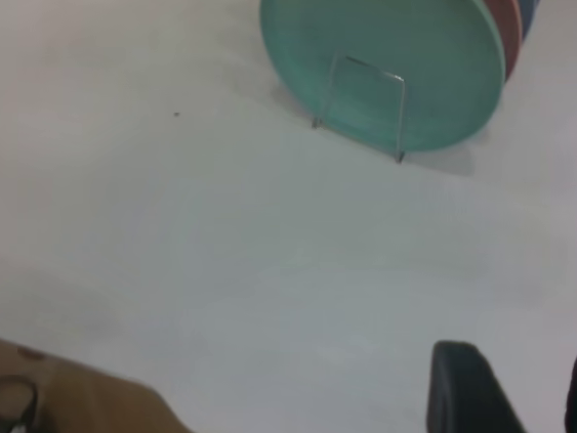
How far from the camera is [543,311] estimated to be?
0.504 meters

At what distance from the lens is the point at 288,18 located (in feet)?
1.775

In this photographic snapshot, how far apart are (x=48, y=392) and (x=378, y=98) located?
924 millimetres

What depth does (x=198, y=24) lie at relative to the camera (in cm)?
63.1

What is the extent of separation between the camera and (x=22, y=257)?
20.66 inches

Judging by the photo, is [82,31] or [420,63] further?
[82,31]

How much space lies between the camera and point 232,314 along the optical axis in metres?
0.502

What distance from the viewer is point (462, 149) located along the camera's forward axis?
568 mm

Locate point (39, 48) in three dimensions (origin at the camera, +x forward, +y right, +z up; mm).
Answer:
(620, -246, 166)

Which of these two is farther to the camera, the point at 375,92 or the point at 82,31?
the point at 82,31

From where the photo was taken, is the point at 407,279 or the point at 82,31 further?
the point at 82,31

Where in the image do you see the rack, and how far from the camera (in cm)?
[402, 115], 54.5 cm

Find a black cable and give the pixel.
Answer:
[34,400]

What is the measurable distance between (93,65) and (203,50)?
10.7 cm

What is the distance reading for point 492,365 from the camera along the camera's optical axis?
0.484m

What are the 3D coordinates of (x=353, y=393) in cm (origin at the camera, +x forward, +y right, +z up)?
(47.5, 4.9, -13.5)

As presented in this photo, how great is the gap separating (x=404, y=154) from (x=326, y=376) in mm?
213

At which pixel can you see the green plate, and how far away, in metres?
[403,33], 0.511 metres

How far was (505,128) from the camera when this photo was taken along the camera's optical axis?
577mm

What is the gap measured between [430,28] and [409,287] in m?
0.206
